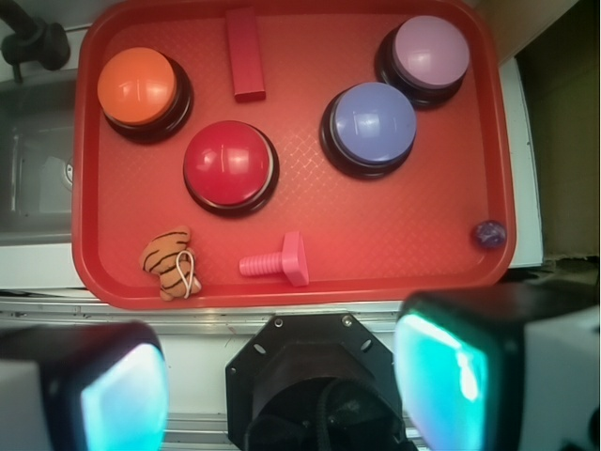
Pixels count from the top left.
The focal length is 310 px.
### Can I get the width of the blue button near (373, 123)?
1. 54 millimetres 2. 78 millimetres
2.

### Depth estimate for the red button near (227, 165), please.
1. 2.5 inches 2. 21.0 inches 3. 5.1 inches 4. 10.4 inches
4.

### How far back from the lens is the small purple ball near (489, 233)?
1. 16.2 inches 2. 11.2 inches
2.

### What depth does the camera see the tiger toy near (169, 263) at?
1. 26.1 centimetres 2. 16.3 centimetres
1.

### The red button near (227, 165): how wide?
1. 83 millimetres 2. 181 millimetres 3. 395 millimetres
1.

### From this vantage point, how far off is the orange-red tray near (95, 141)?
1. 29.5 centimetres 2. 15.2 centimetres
1.

